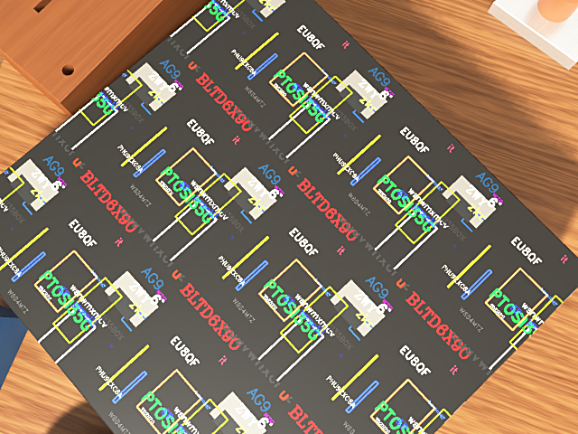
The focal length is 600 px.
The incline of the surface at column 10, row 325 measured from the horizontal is 90°.
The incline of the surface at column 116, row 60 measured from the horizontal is 90°.
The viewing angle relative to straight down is 11°.
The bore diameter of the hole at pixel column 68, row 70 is 0.7 centimetres.
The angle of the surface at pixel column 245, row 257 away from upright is 90°.
